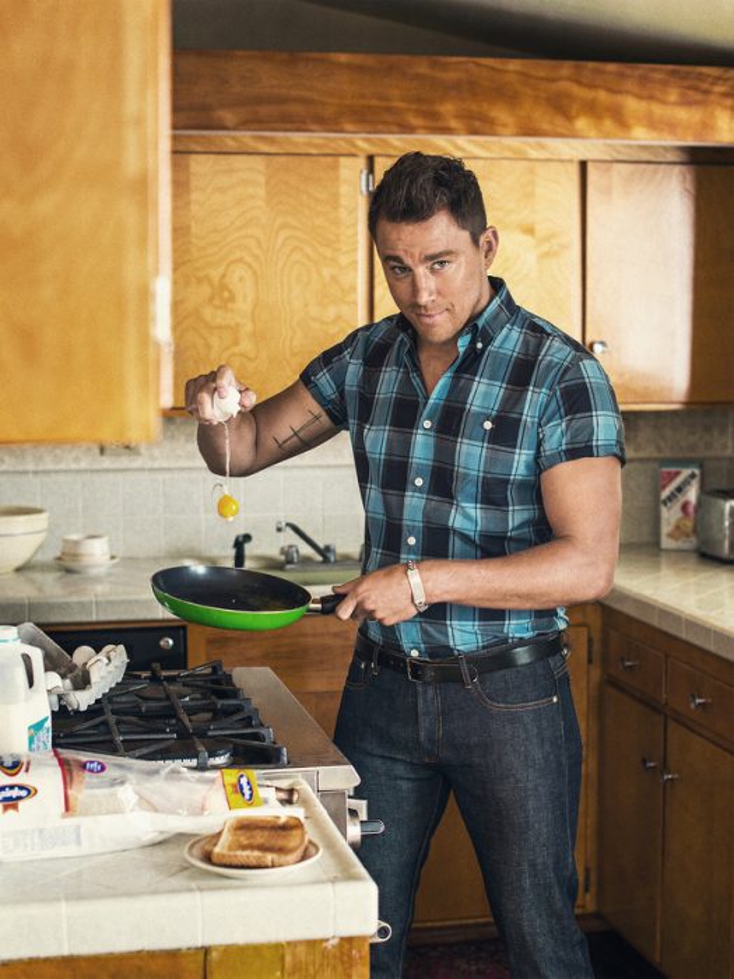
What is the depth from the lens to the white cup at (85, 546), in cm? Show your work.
Edge pixels: (61, 547), (110, 547)
Actual span parallel to the image plane ~ 13.6 cm
Apparent span = 110 - 61 = 49 px
Focal length ~ 1300 px
Depth = focal length * actual span / apparent span = 1300 * 13.6 / 49 = 360.8 cm
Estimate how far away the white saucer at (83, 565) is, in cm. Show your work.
Edge pixels: (55, 561), (119, 562)
Actual span parallel to the image plane ~ 17.5 cm
Apparent span = sqrt((119 - 55)**2 + (562 - 561)**2) = 64 px
Depth = focal length * actual span / apparent span = 1300 * 17.5 / 64 = 355.5 cm
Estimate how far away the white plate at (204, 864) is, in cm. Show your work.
Edge pixels: (183, 852), (320, 858)
Actual span parallel to the image plane ~ 14.5 cm
Apparent span = sqrt((320 - 183)**2 + (858 - 852)**2) = 137 px
Depth = focal length * actual span / apparent span = 1300 * 14.5 / 137 = 137.6 cm
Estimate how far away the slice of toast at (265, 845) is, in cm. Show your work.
Edge pixels: (211, 845), (308, 843)
Actual span parallel to the image plane ~ 10.5 cm
Apparent span = sqrt((308 - 211)**2 + (845 - 843)**2) = 97 px
Depth = focal length * actual span / apparent span = 1300 * 10.5 / 97 = 140.7 cm
